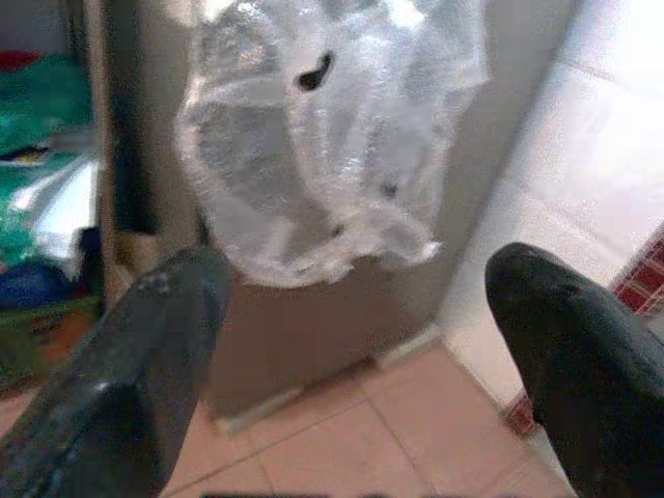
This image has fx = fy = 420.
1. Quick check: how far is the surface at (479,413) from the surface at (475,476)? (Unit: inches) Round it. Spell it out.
six inches
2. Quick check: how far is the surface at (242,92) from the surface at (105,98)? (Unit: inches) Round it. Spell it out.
twelve inches
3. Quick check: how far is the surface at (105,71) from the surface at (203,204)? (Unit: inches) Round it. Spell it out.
eleven inches
